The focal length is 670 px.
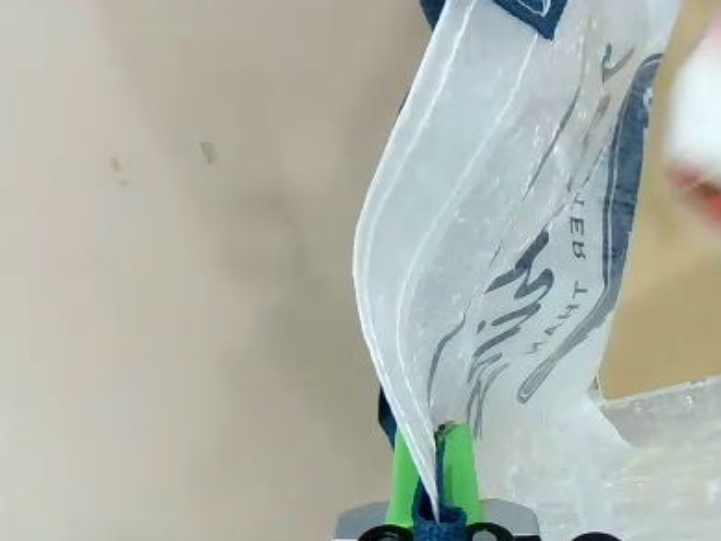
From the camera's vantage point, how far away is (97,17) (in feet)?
1.227

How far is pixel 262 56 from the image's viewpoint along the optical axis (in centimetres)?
36.4

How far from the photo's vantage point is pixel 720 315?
12.64 inches

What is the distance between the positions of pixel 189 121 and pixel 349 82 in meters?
0.094

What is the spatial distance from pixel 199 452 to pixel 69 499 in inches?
4.24

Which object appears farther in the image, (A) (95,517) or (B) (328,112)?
(A) (95,517)

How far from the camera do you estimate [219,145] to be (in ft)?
1.216

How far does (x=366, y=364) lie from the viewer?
37.0 centimetres

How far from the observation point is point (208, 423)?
15.16 inches

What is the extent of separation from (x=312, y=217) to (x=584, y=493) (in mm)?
213

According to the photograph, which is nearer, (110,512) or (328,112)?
(328,112)

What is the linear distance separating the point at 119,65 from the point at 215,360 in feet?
0.607

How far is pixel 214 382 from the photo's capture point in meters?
0.382

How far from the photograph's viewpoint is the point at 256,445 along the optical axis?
1.255 feet

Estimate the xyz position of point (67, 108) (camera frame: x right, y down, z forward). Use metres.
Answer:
(-0.181, -0.101, 0.381)

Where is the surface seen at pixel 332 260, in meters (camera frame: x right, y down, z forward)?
(-0.015, -0.006, 0.368)

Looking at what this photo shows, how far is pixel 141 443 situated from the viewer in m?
0.392

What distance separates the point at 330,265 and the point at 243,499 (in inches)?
5.97

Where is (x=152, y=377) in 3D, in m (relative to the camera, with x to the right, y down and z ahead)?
(-0.125, 0.062, 0.387)

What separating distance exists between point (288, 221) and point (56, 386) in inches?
7.33
